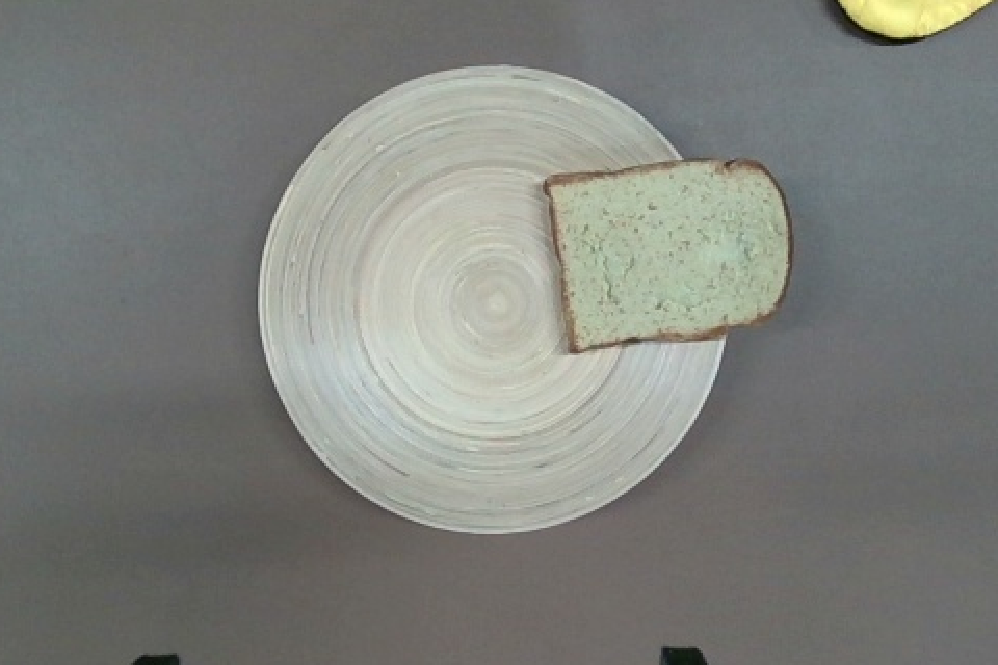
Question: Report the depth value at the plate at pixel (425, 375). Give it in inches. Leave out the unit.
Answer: 21.7

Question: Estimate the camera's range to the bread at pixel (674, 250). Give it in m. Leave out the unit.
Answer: 0.495

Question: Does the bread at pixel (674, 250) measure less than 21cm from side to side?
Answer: yes

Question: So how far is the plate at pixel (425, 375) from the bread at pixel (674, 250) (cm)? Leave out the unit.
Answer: 18.3

